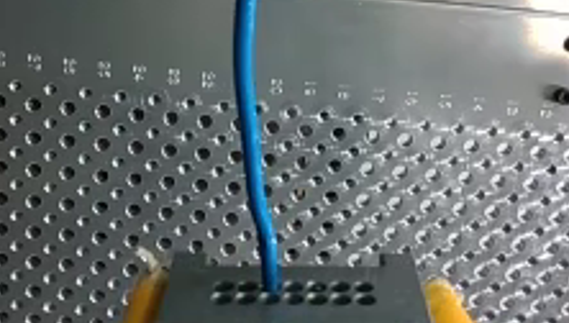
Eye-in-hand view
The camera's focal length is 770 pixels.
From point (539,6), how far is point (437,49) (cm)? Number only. 6.1
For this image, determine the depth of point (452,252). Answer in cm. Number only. 48.0
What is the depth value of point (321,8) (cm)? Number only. 43.8
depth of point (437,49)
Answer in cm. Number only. 44.5
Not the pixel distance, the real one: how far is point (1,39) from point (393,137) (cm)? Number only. 23.3
